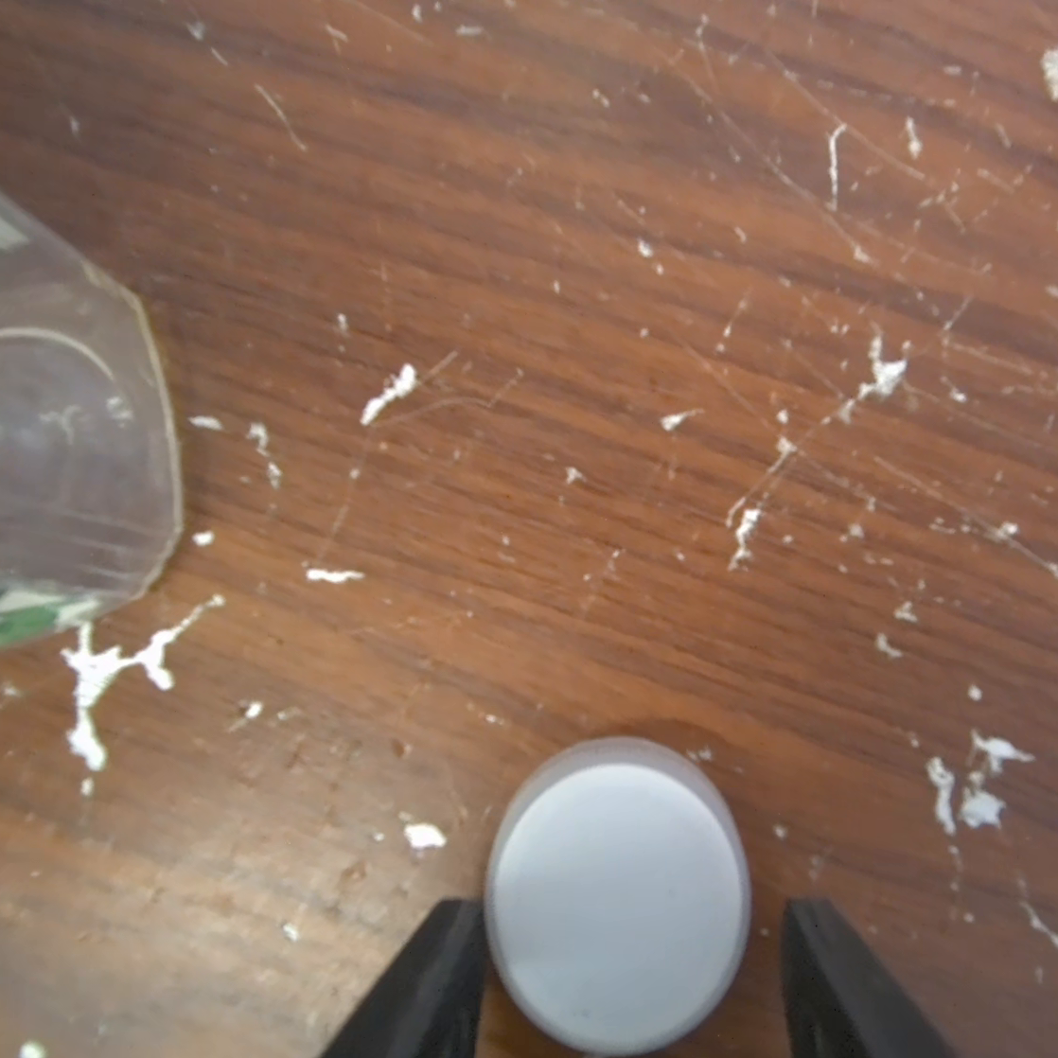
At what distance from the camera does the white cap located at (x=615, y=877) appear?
100 millimeters

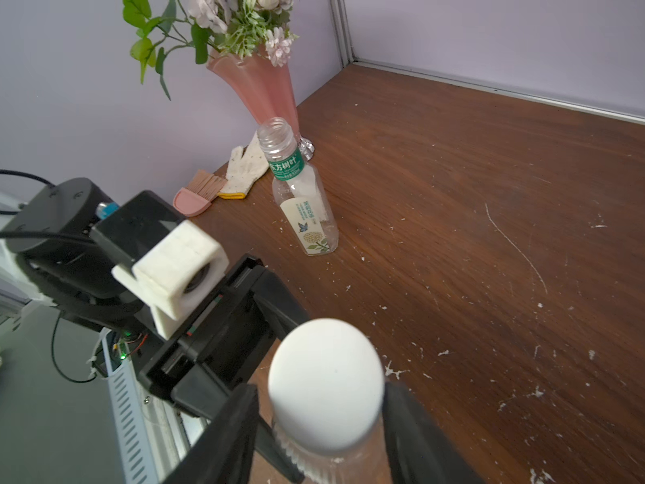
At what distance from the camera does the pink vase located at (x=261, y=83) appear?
429 millimeters

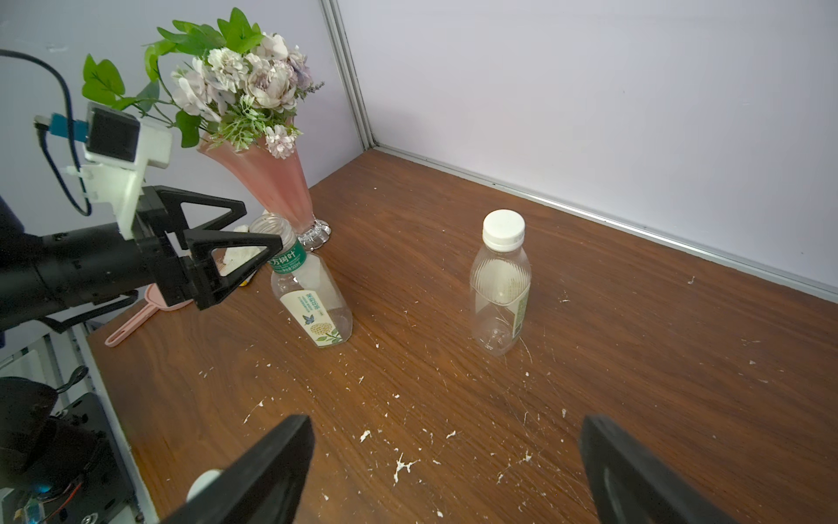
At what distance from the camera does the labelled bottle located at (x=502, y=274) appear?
310 millimeters

